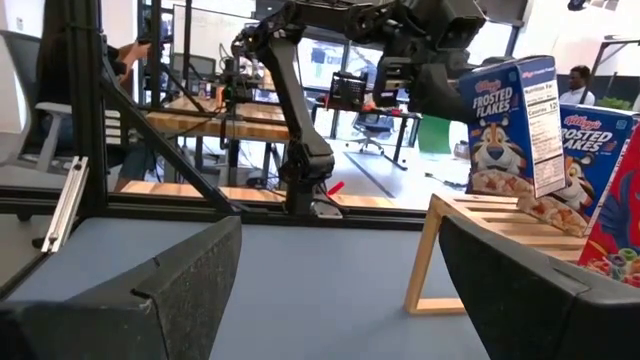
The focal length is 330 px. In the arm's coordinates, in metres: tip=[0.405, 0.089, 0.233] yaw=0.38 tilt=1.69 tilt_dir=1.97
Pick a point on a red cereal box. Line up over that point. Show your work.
Red cereal box: at (610, 256)
Spot straight below the gripper: below the image
Gap right in the image ≈ 0.205 m
Gap up in the image ≈ 0.108 m
Image right, in the arm's axes = (cos(yaw), sin(yaw)) = (cos(0.38), sin(0.38)) = (0.929, 0.371)
Image up, in the arm's axes = (-sin(yaw), cos(yaw)) = (-0.371, 0.929)
Move = gap right * image right + gap up * image up = 0.205 * (0.929, 0.371) + 0.108 * (-0.371, 0.929) = (0.150, 0.176) m
New position = tip + move = (0.405, 0.089) + (0.150, 0.176) = (0.555, 0.265) m
Length of the move = sqrt(0.150^2 + 0.176^2) = 0.231 m
Lined up before the move (within 0.02 m)? 0.231 >= 0.02, so no
